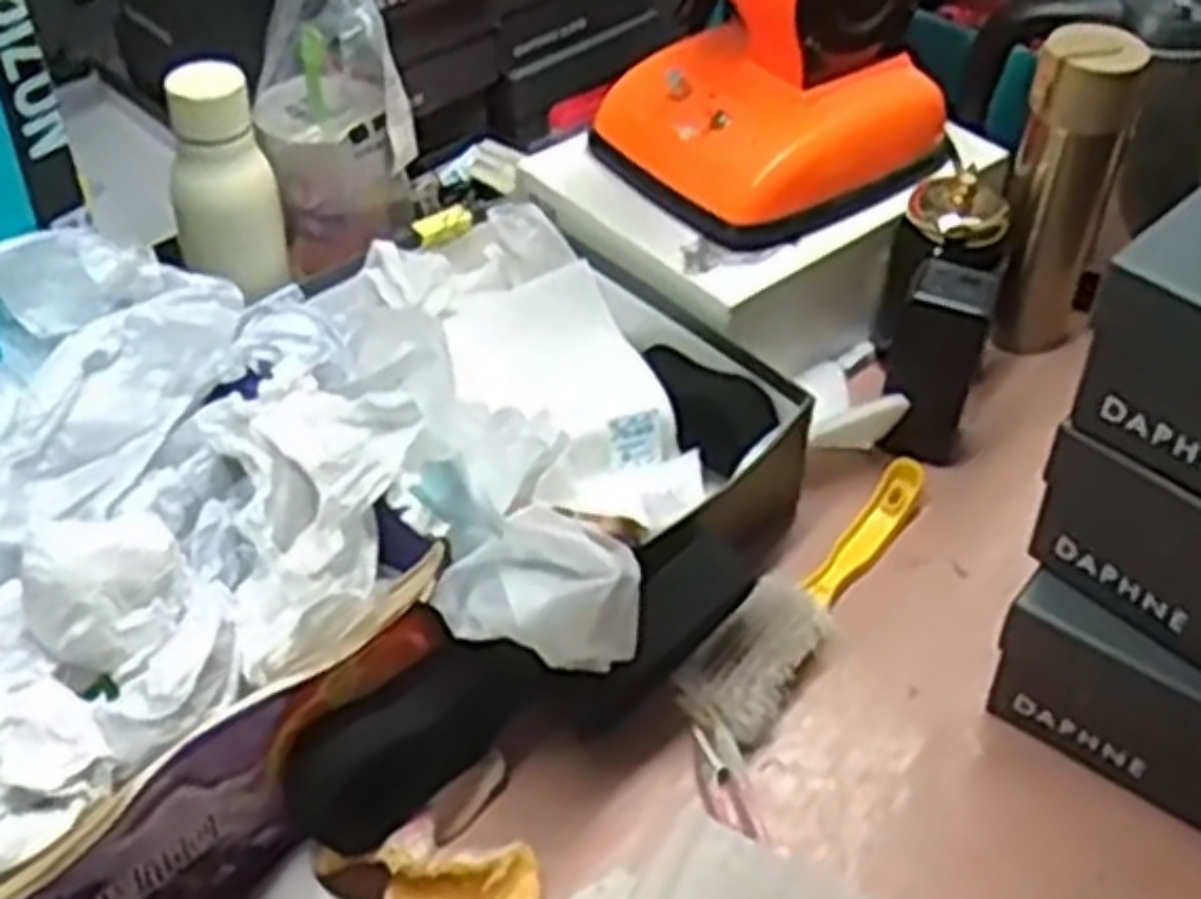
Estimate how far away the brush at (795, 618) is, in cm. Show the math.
Edge pixels: (924, 475), (694, 739)
Real size parallel to the image plane ≈ 20.9 cm
Apparent size = √((924 − 694)² + (739 − 475)²) = 350 px
Focal length ≈ 1360 px
Depth = focal length × real size ÷ apparent size = 1360 × 20.9 ÷ 350 = 81.2 cm
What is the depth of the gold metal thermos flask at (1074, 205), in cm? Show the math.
Edge pixels: (1103, 25), (1020, 356)
Real size parallel to the image plane ≈ 24.1 cm
Apparent size = √((1103 − 1020)² + (356 − 25)²) = 341 px
Depth = focal length × real size ÷ apparent size = 1360 × 24.1 ÷ 341 = 96.1 cm
